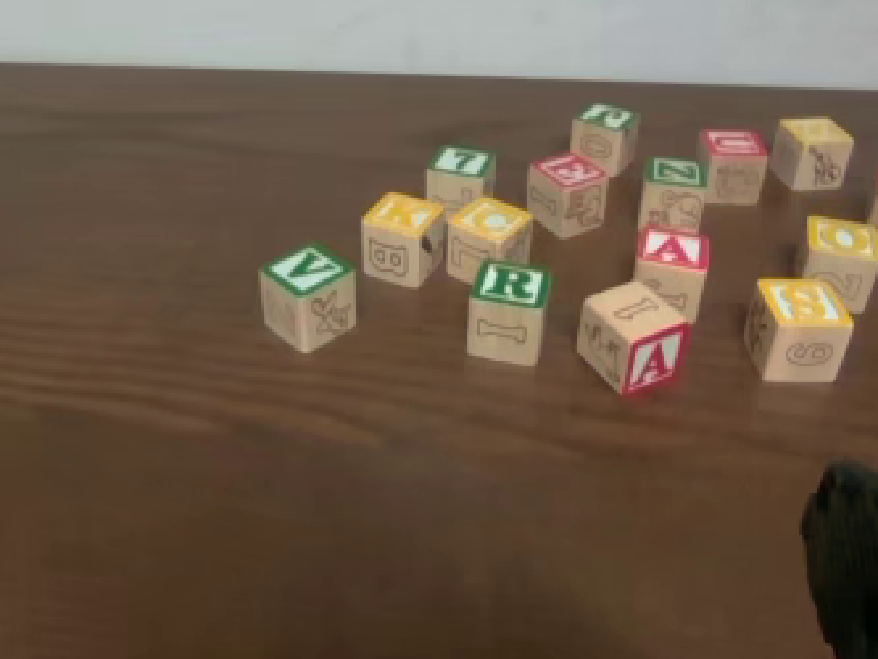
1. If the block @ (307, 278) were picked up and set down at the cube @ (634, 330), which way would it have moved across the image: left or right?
Right.
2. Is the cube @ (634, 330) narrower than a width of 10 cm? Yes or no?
Yes.
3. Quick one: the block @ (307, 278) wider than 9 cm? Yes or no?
No.
